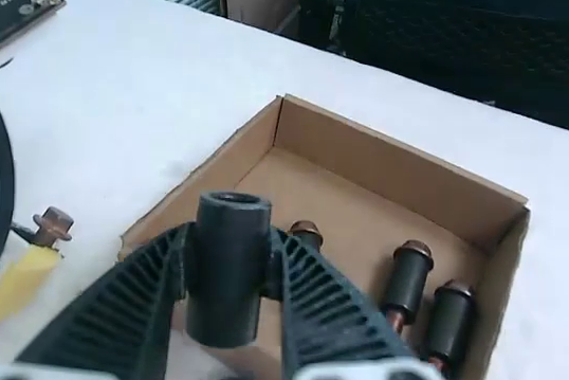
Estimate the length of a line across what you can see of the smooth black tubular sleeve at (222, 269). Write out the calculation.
Physical size ≈ 1.8 cm
Endpoints: (194, 268), (265, 271)
Apparent size = sqrt((265 - 194)^2 + (271 - 268)^2) = 71 px
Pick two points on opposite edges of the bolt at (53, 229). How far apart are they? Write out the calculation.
Physical size ≈ 1.8 cm
Endpoints: (52, 206), (54, 243)
Apparent size = sqrt((54 - 52)^2 + (243 - 206)^2) = 37 px
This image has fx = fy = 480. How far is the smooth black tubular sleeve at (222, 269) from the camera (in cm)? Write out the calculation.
Distance from the camera = focal length * physical size / apparent size = 480 * 1.8 / 71 = 12.2 cm
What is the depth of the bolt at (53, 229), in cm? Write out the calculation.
Distance from the camera = focal length * physical size / apparent size = 480 * 1.8 / 37 = 23.4 cm
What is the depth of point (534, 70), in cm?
63.5
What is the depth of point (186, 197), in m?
0.250
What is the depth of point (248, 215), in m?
0.118
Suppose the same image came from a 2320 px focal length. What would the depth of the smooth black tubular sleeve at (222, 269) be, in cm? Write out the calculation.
Distance from the camera = focal length * physical size / apparent size = 2320 * 1.8 / 71 = 58.8 cm
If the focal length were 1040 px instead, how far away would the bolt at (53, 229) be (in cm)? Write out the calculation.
Distance from the camera = focal length * physical size / apparent size = 1040 * 1.8 / 37 = 50.6 cm
